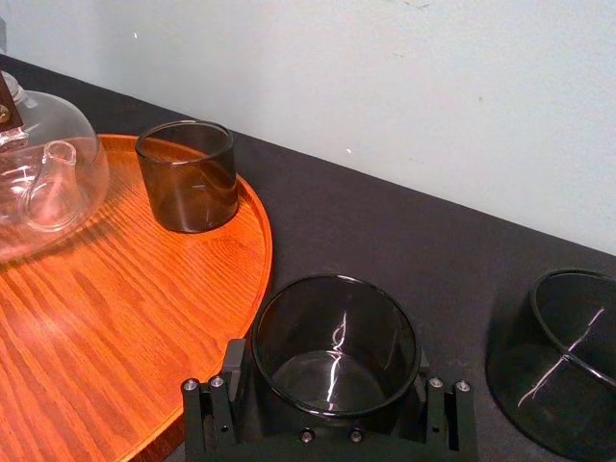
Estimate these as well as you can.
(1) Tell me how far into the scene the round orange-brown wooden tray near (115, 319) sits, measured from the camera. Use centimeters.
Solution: 21.9 centimeters
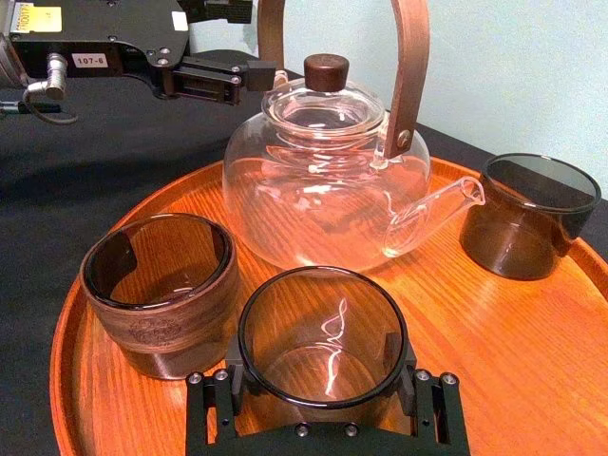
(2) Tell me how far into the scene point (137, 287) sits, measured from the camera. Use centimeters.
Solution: 20.8 centimeters
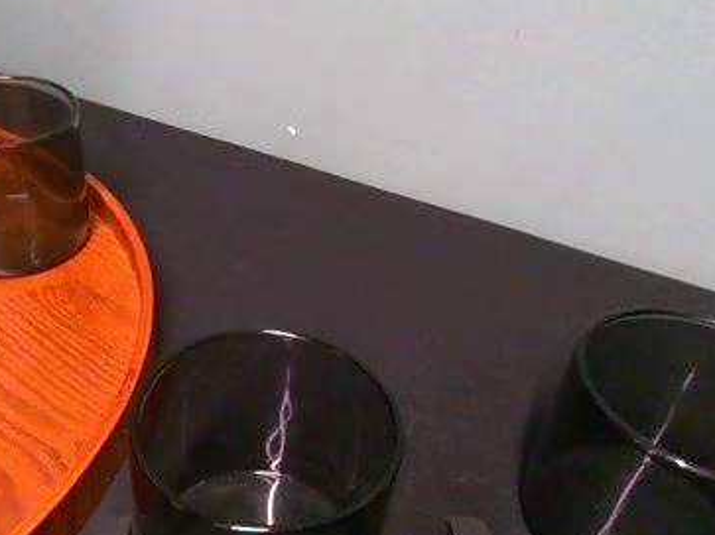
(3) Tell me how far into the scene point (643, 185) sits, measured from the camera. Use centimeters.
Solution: 36.4 centimeters
